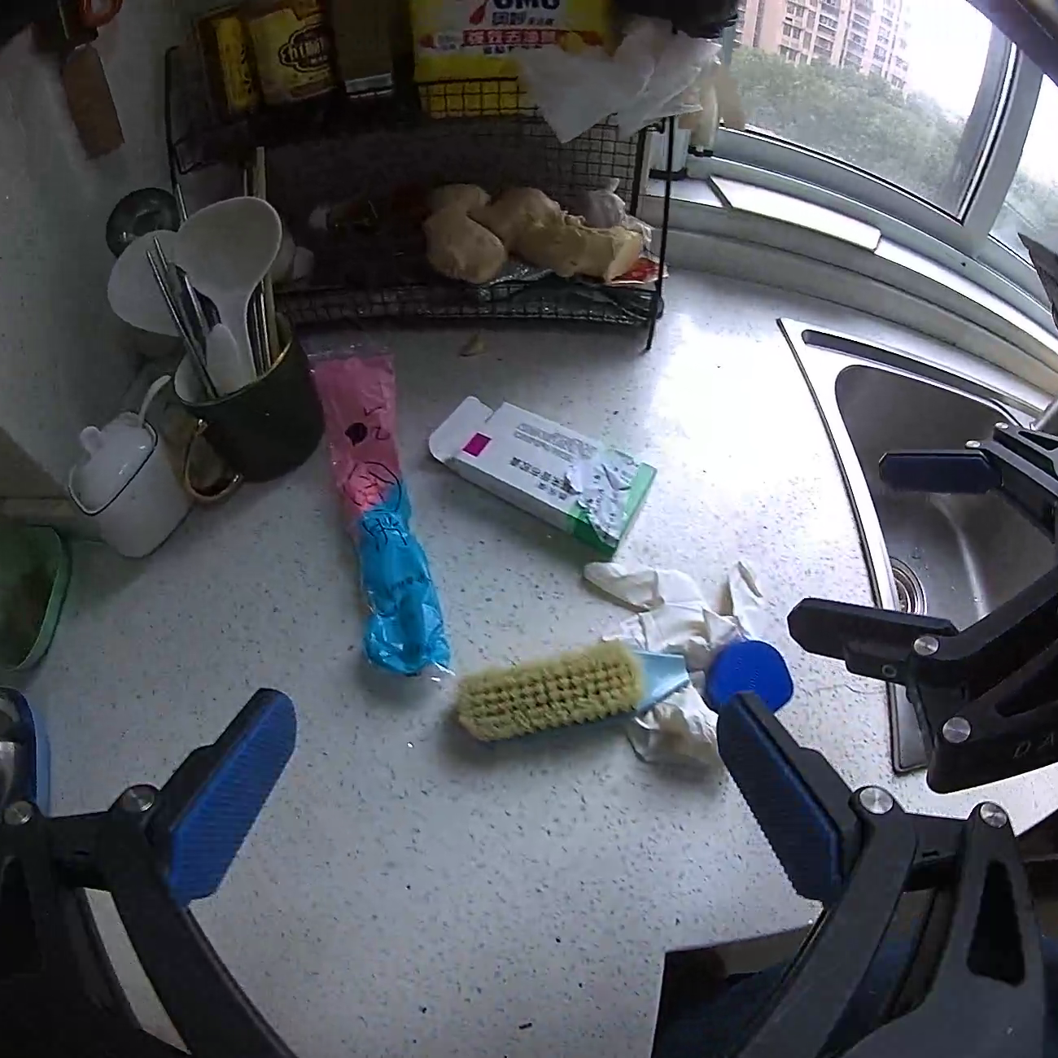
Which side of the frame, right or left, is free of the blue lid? left
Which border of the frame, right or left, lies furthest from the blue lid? left
